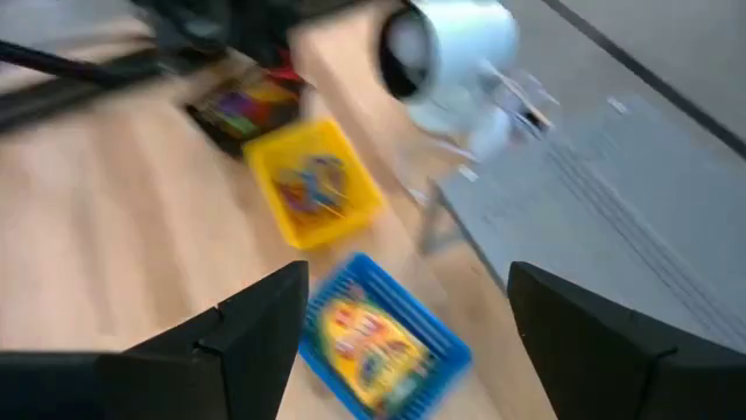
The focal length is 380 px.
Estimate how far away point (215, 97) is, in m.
0.550
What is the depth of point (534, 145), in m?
0.344
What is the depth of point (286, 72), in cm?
35.5
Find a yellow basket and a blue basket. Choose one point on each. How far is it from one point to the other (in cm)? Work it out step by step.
Yellow basket: at (278, 152), depth: about 48.9 cm
Blue basket: at (361, 272), depth: about 40.9 cm
Offset across the image: about 18.0 cm
Depth offset = 48.9 - 40.9 = 8.0 cm
Total distance = sqrt(offset across the image^2 + depth offset^2) = sqrt(18.0^2 + 8.0^2) = 19.7 cm
